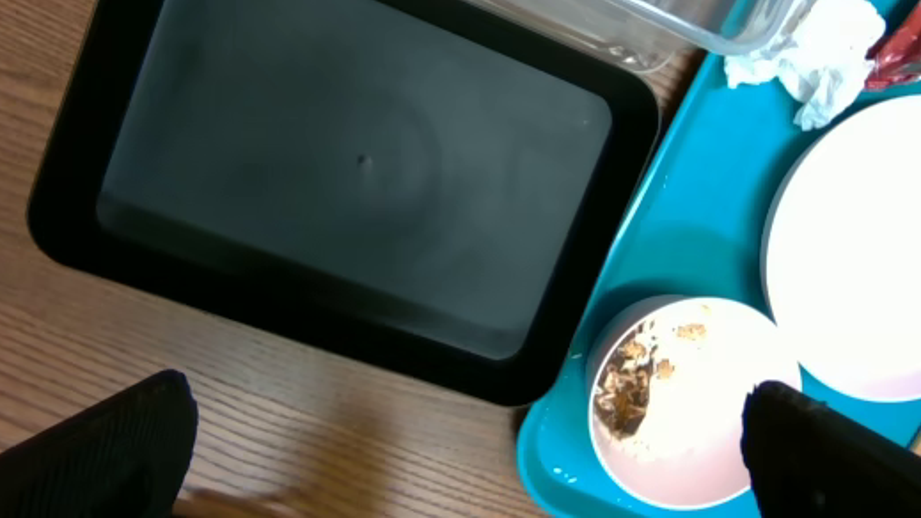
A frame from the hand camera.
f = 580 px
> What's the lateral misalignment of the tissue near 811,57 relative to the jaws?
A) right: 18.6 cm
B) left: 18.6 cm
A)
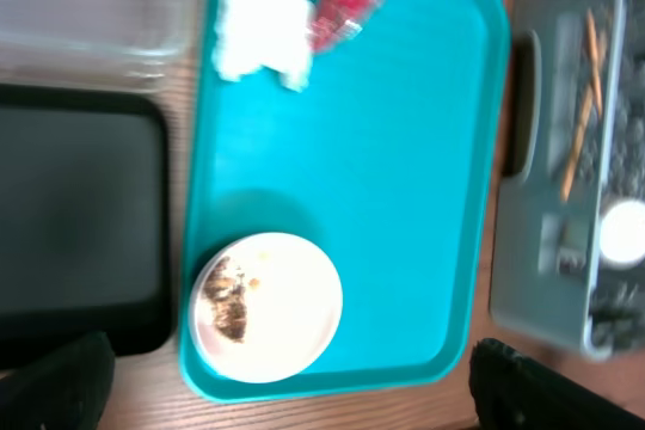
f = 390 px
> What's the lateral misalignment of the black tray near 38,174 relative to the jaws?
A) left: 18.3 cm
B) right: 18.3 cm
A)
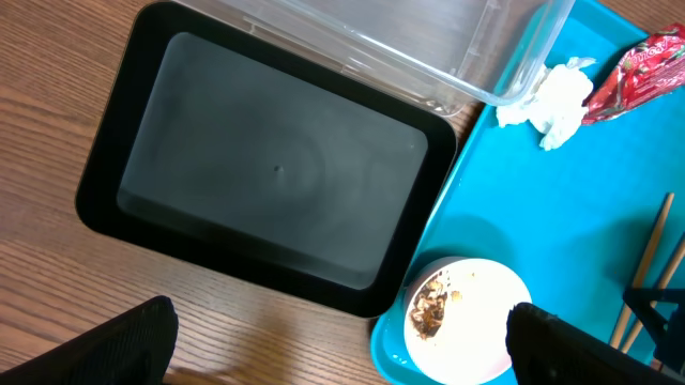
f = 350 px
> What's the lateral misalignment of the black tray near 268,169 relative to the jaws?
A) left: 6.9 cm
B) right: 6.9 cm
A)
